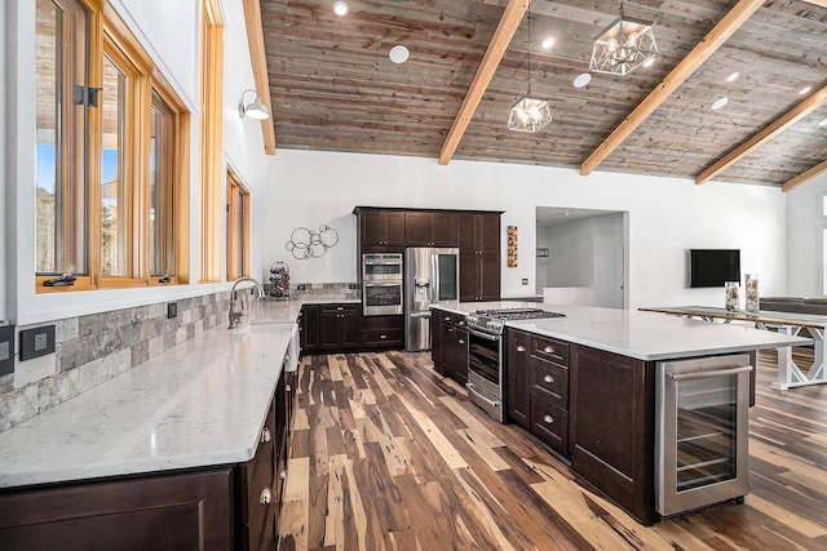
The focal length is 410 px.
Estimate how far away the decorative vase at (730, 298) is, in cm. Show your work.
Edges: (731, 281), (732, 312)
True span ≈ 38.1 cm
Apparent span = √((732 - 731)² + (312 - 281)²) = 31 px
Distance = focal length × true span / apparent span = 410 × 38.1 / 31 = 503.9 cm
